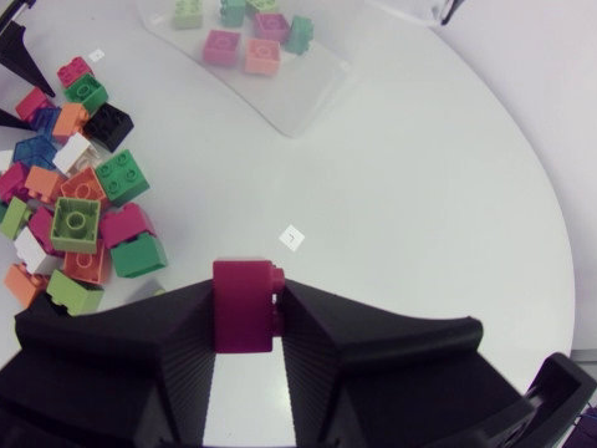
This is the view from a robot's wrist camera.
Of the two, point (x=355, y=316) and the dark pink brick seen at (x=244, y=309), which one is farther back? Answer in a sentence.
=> My answer is the dark pink brick seen at (x=244, y=309).
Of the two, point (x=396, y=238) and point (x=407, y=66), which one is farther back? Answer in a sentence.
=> My answer is point (x=407, y=66).
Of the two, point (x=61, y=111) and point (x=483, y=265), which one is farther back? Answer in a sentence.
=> My answer is point (x=483, y=265).
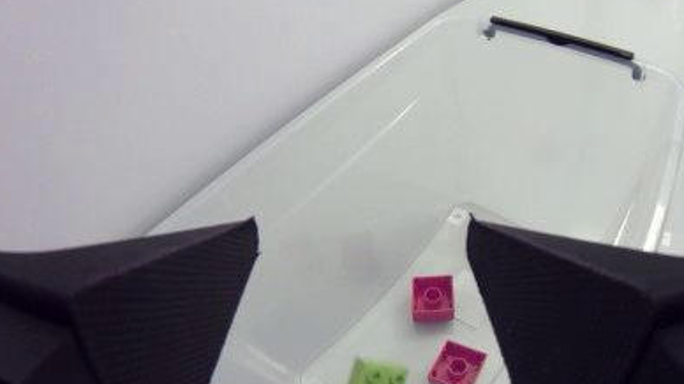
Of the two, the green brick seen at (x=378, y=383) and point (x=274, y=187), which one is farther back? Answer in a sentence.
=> My answer is the green brick seen at (x=378, y=383).
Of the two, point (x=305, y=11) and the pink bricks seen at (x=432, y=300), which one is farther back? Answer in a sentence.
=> My answer is point (x=305, y=11).
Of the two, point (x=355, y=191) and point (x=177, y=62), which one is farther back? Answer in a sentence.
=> My answer is point (x=177, y=62).
